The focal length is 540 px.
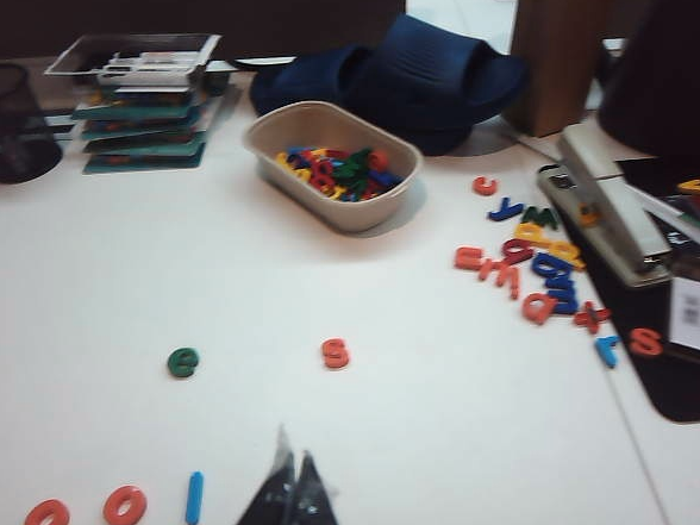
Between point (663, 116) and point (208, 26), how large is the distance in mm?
547

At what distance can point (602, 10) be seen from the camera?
52.1 centimetres

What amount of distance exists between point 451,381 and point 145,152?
0.416 meters

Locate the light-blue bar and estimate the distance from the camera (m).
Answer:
(194, 500), 0.334 m

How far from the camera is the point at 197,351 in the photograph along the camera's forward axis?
41.9 centimetres

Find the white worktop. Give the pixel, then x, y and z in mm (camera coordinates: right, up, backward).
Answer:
(316, 283), at (-29, -18, -464)

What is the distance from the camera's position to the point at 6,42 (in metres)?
0.708

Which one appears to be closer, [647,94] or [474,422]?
[474,422]

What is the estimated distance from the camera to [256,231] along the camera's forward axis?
20.34 inches

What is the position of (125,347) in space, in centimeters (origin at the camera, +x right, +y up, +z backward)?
(-17.6, -6.6, -42.7)

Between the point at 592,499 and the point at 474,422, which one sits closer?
the point at 592,499

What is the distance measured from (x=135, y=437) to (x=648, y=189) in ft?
1.634

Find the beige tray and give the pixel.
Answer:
(270, 152)

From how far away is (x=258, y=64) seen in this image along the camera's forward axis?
0.743 meters

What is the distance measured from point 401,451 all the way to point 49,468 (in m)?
0.232

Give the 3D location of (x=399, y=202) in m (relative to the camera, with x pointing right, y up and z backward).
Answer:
(0.045, 0.055, -0.495)

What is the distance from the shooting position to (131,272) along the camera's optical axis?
0.486 metres

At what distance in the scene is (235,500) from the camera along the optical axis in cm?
33.7

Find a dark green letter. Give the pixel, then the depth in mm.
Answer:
[182,361], 408 mm

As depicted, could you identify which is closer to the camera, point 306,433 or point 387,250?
point 306,433

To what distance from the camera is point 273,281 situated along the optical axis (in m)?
0.468
